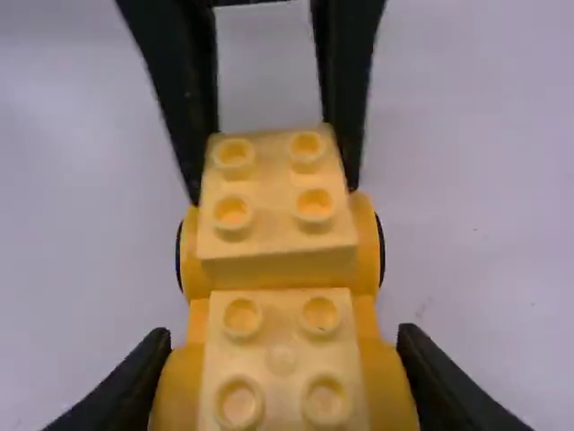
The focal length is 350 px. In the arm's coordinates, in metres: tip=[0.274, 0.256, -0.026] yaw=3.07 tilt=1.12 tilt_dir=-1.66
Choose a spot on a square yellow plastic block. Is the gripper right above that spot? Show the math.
Square yellow plastic block: at (273, 171)
Spot straight below the gripper: (290, 348)
Error right in the image ≈ -0.004 m
Error up in the image ≈ 0.029 m
Image right, in the arm's axes = (cos(yaw), sin(yaw)) = (cos(3.07), sin(3.07)) = (-0.997, 0.072)
Image up, in the arm's axes = (-sin(yaw), cos(yaw)) = (-0.072, -0.997)
Move = error right × image right + error up × image up = -0.004 × (-0.997, 0.072) + 0.029 × (-0.072, -0.997) = (0.002, -0.029) m
New position = tip + move = (0.274, 0.256) + (0.002, -0.029) = (0.276, 0.227) m
Distance to move = √(0.002² + (-0.029)²) = 0.029 m
Lined up (within 0.02 m)? 0.029 ≥ 0.02, so no
